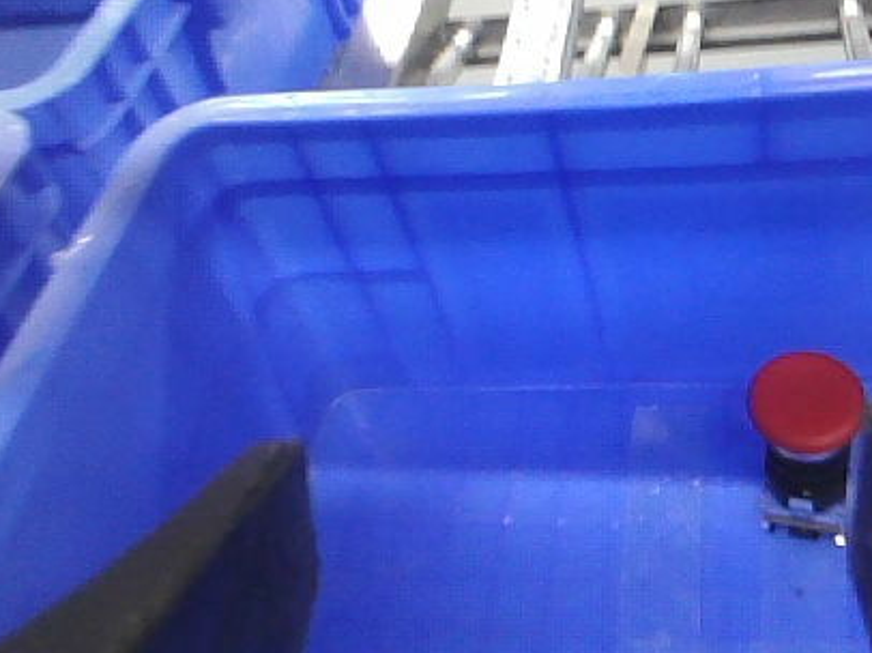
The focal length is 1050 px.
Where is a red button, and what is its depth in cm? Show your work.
Location: (804, 396)
Edges: (750, 403), (862, 403)
Size in the image = 862 - 750 = 112 px
True size ~ 3.6 cm
Depth = focal length * true size / size in the image = 1050 * 3.6 / 112 = 33.8 cm
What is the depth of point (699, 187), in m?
0.36
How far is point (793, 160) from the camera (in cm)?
35.0
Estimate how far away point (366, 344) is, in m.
0.45
